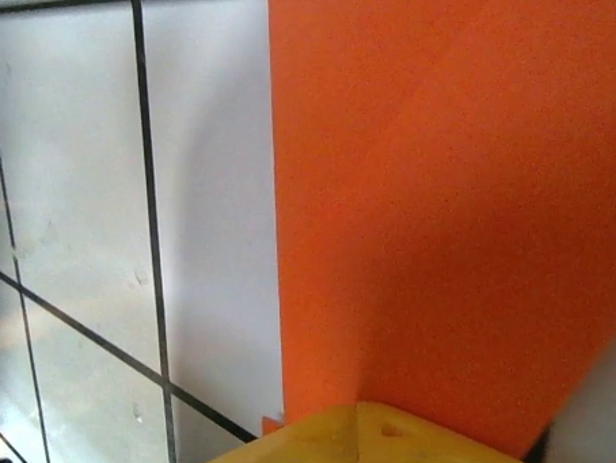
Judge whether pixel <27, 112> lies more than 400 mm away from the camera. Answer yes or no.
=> No
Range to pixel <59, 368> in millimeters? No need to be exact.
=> 206 mm
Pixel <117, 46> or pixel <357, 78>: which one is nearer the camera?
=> Pixel <357, 78>
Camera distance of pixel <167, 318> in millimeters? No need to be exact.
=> 143 mm
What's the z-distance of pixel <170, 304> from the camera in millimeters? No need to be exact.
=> 141 mm
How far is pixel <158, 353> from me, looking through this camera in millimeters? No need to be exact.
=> 151 mm
